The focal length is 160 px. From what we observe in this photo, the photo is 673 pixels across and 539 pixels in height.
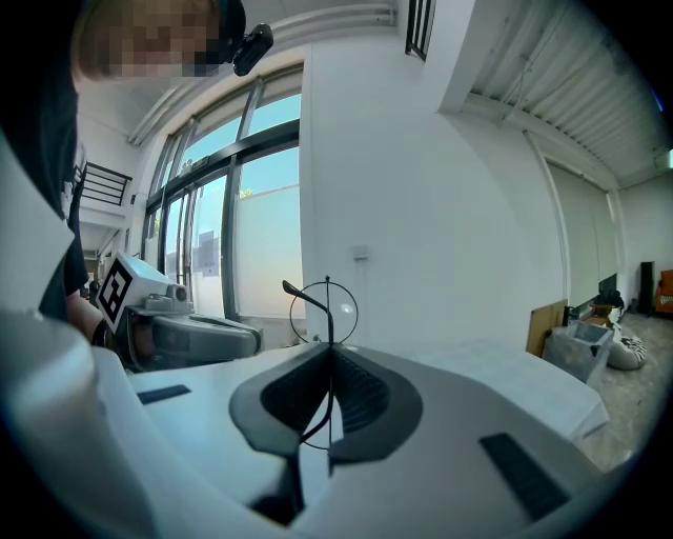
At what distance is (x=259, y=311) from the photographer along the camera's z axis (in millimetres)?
1469

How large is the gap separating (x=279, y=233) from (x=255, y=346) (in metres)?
1.41

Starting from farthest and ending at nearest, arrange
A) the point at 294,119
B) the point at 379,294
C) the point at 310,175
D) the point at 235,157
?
the point at 235,157
the point at 294,119
the point at 310,175
the point at 379,294

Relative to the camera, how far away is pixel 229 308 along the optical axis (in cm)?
145.1

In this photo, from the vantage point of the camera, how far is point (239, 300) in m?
1.51

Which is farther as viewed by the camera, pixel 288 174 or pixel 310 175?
pixel 288 174

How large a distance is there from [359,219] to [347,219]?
0.07 m

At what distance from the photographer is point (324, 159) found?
101.0 cm

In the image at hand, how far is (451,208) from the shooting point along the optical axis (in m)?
0.85

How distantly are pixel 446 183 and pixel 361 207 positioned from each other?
60.6 centimetres

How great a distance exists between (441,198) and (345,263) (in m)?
0.75

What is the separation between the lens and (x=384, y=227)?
0.93 m

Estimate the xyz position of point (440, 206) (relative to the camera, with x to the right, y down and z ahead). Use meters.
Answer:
(0.663, -0.367, 0.862)

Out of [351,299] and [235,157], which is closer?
[351,299]

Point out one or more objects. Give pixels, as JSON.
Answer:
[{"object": "thin wire glasses", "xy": [327, 311]}]

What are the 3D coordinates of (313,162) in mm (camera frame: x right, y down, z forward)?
(-152, -738, 1024)

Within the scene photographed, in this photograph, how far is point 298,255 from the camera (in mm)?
1369

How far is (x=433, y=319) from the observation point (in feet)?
2.80
